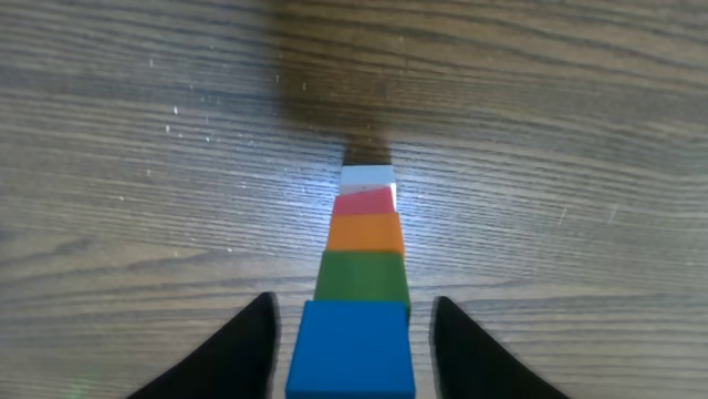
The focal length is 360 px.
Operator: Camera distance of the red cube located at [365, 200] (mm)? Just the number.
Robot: 149
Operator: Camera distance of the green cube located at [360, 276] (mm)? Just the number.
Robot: 106
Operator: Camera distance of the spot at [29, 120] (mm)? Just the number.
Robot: 183
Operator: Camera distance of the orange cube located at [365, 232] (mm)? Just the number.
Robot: 127
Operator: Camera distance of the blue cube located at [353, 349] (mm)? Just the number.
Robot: 78
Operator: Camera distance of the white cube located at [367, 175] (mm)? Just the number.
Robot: 173
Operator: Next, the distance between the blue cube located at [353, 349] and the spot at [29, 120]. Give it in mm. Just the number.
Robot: 209
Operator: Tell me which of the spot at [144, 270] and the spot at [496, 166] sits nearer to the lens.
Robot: spot at [496, 166]
